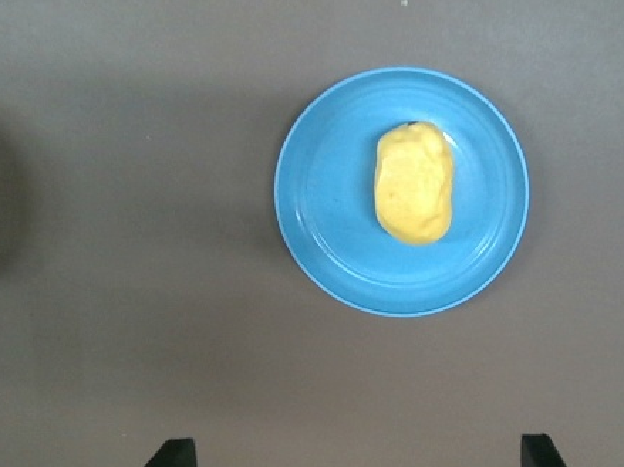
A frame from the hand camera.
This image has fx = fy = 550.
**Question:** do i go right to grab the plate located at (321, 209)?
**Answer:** No.

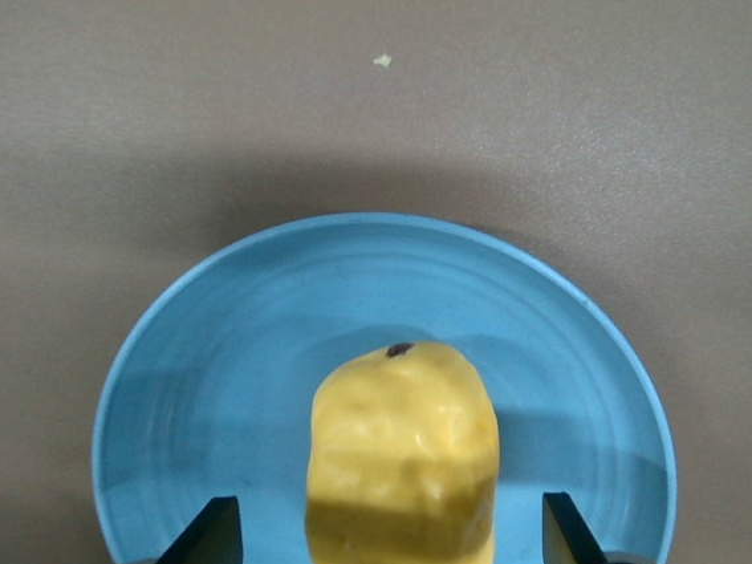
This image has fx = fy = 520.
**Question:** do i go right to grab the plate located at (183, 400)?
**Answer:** No.

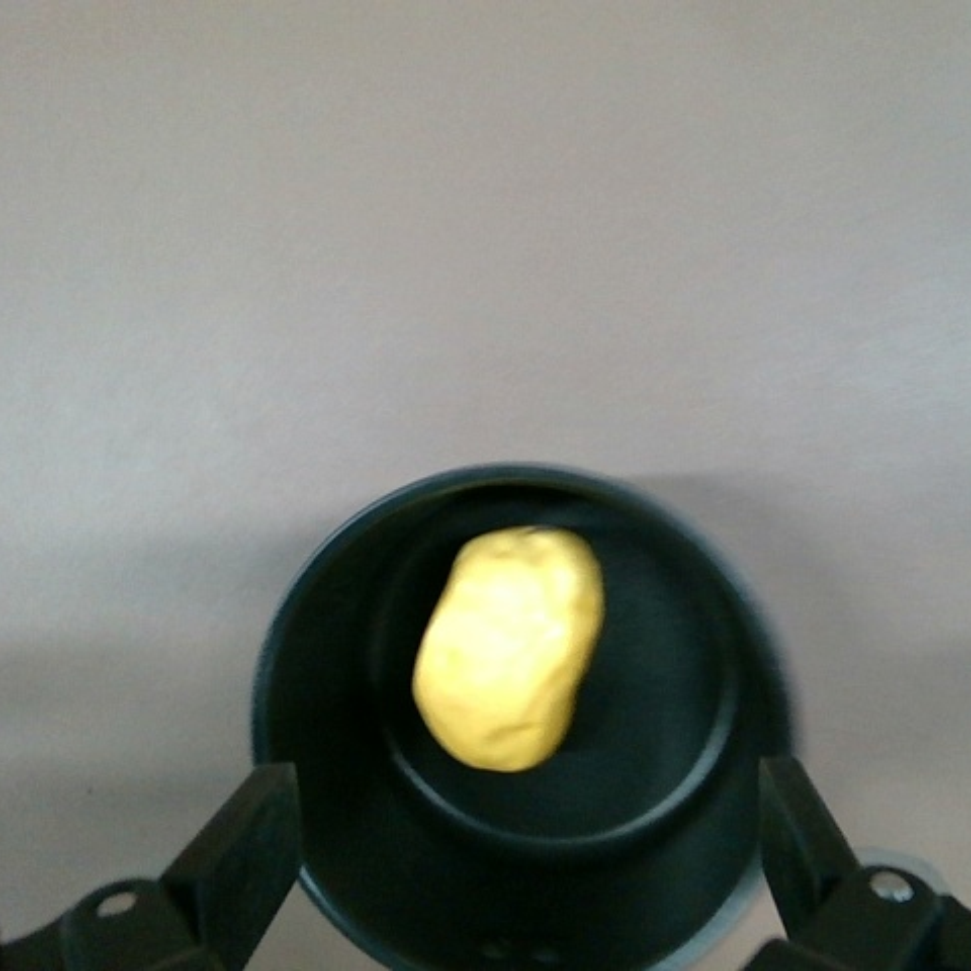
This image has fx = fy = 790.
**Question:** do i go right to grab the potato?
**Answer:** No.

